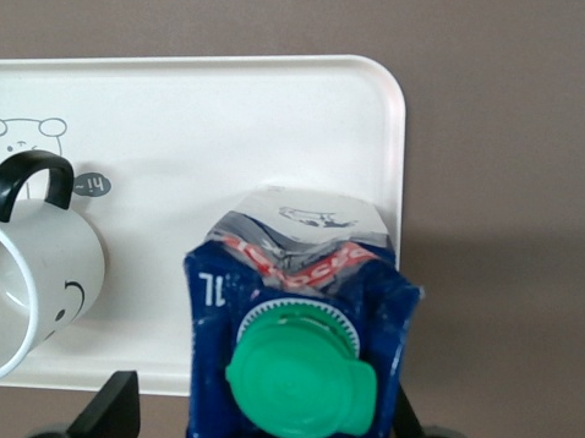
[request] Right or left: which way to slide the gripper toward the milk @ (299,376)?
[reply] right
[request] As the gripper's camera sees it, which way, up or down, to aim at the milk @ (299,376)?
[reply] up
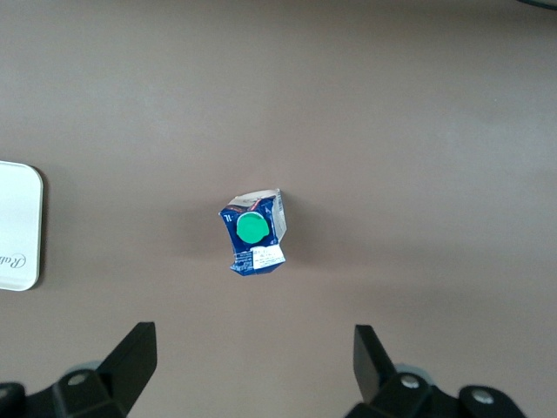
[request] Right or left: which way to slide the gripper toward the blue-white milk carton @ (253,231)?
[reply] left
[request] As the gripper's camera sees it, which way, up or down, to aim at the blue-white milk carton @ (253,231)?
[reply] up
